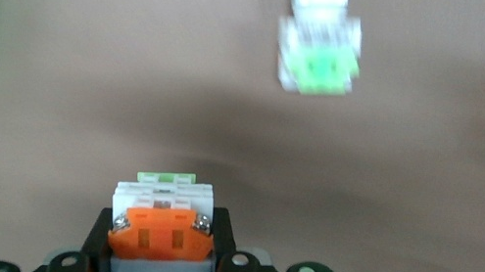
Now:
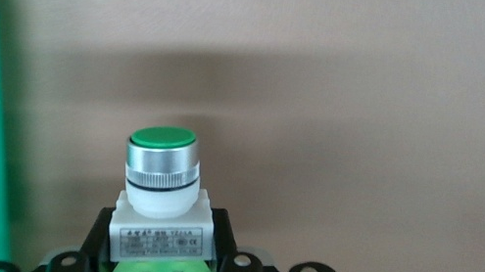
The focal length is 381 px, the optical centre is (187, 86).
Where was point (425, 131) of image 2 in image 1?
out of view
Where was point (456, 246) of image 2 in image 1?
[424, 66]
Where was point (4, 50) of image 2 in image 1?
out of view
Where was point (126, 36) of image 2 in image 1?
out of view
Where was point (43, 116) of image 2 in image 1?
out of view
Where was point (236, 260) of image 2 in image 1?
on the gripper
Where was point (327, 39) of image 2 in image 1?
out of view
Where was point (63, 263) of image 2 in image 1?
on the gripper
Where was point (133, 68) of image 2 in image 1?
out of view
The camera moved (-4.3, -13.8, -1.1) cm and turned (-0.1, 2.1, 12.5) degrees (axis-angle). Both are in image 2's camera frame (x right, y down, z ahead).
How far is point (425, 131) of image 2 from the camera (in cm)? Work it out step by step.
In image 1: out of view, so can't triangulate
Depth ≈ 21.6 cm
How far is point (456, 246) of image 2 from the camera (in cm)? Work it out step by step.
In image 1: (424, 66)
Lens distortion: small
Without the rotation = (424, 66) rotated by (0.1, -2.1, -12.5) degrees = (395, 18)
Disparity in y = 18 − 246 = -228 px
Pixels from centre = 18 − 86 = -68 px
Depth = (focal length × move down − pixels from centre × move ahead) / disparity = (381 × (-13.8) − (-68) × (-1.1)) / (-228) = (-5257.8 − 74.8) / (-228) = -5332.6 / (-228) = 23.4 cm
